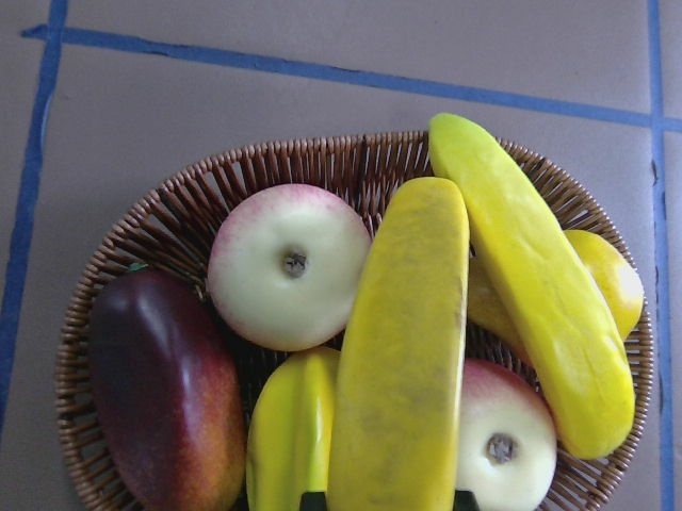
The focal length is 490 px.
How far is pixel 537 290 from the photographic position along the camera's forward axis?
0.209 meters

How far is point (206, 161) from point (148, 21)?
0.115 meters

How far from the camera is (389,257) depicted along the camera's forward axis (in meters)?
0.155

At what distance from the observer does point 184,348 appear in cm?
21.0

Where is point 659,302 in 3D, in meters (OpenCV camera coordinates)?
(0.217, 0.034, 0.337)

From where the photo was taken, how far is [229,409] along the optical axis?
218 millimetres

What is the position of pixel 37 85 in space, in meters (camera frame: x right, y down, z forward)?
(-0.172, -0.095, 0.277)

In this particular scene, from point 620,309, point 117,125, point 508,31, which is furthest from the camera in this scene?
point 508,31

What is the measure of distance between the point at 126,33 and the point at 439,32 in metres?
0.198

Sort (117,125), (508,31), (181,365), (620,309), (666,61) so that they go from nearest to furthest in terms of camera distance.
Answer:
(181,365), (620,309), (117,125), (508,31), (666,61)

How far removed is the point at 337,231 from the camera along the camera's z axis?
21.9cm

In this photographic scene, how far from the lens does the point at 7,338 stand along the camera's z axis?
259 millimetres

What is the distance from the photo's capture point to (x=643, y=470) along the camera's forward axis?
0.318 meters

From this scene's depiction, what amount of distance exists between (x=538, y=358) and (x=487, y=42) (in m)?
0.227

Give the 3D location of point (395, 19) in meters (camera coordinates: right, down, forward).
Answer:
(0.035, -0.155, 0.325)

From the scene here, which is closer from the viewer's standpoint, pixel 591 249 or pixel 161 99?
pixel 591 249

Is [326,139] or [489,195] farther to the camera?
[326,139]

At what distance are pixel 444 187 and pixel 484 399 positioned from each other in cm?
10.5

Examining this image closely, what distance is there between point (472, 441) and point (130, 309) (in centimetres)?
15.9

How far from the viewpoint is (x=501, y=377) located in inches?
9.16

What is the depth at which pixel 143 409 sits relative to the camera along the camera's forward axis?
207 mm
